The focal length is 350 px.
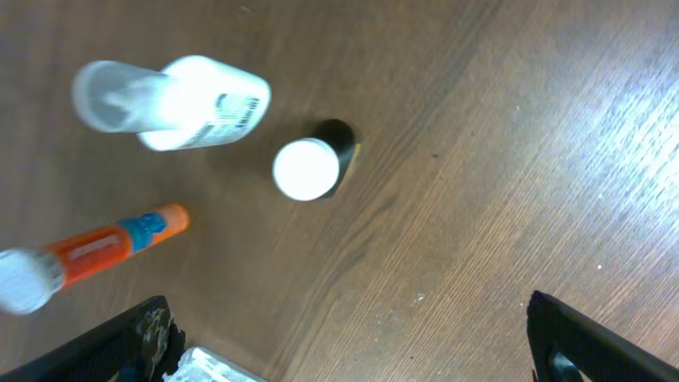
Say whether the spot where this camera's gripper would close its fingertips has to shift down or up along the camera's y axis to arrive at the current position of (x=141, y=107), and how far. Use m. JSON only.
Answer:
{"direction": "up", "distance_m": 0.072}

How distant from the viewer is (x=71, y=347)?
6.4cm

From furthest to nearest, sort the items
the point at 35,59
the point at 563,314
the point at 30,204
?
the point at 30,204
the point at 35,59
the point at 563,314

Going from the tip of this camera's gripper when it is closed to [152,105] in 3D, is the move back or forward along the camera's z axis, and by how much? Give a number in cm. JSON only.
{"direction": "forward", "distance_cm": 6.7}

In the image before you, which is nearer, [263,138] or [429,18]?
[429,18]

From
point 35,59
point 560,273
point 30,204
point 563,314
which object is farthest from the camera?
point 30,204

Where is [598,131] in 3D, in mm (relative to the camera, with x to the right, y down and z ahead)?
(185, -42, 241)

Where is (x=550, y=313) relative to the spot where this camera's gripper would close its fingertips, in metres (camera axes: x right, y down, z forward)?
(0.050, -0.006, -0.015)

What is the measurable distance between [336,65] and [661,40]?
21.7 cm

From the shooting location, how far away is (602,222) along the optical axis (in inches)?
9.90

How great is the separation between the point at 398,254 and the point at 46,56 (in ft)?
1.169

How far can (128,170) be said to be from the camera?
1.016ft

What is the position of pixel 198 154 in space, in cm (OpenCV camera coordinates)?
(-11.8, -3.1, 29.5)

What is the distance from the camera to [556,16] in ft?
0.763

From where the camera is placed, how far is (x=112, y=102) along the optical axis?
147 mm

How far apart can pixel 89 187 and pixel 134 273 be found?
0.299 feet

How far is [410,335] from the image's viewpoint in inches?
11.55

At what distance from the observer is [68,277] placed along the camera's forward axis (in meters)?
0.193

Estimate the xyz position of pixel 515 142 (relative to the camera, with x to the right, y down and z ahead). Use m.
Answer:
(0.131, -0.035, 0.251)

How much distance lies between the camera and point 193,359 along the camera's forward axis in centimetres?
30.6

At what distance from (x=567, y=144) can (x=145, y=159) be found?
0.341 metres

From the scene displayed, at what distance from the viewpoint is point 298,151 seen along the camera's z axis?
165mm

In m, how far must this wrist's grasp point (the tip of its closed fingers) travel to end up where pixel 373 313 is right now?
0.215

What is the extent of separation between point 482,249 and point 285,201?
0.163 metres

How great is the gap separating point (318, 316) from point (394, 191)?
13.1 centimetres

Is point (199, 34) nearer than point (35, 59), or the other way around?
point (199, 34)
